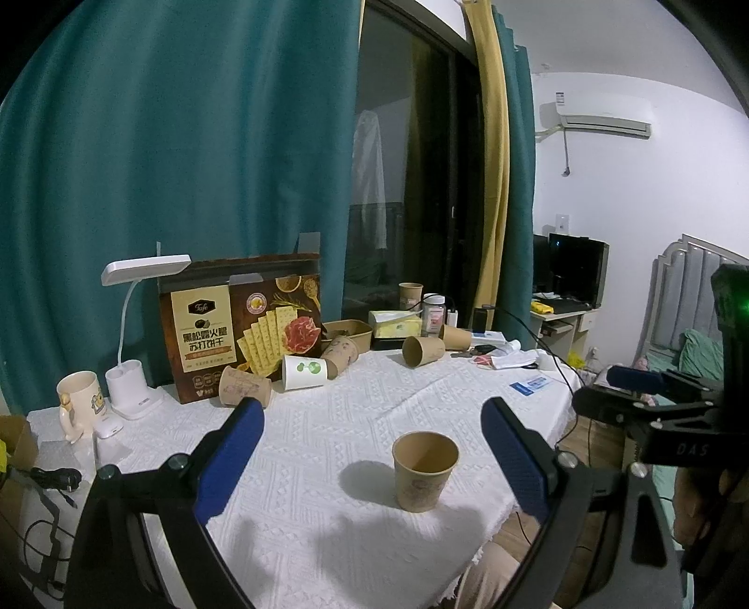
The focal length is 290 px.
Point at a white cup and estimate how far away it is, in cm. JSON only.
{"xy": [303, 373], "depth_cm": 52.8}
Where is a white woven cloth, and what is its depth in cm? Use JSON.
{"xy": [310, 529], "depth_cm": 25.1}
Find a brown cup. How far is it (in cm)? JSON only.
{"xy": [425, 457], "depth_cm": 31.5}
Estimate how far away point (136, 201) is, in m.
0.38
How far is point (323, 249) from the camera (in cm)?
67.1
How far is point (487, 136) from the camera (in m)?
0.99
